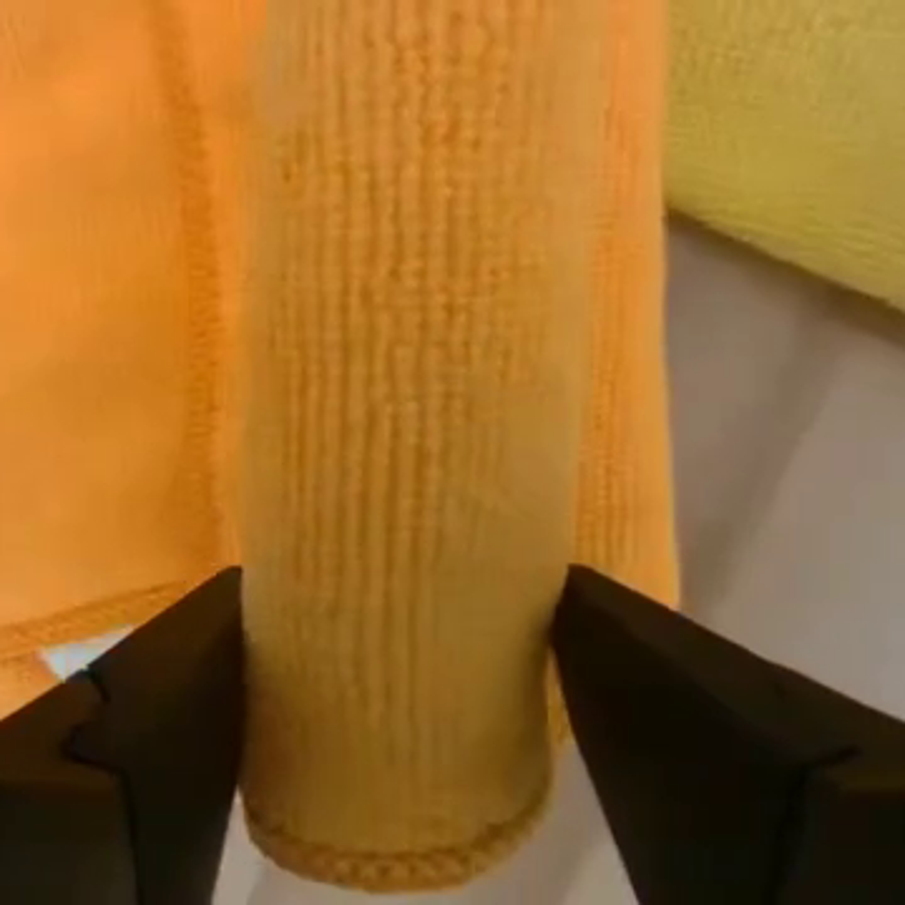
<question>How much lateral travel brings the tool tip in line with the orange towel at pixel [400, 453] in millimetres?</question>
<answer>5 mm left.</answer>
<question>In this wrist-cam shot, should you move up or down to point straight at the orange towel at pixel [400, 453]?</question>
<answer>Up.</answer>
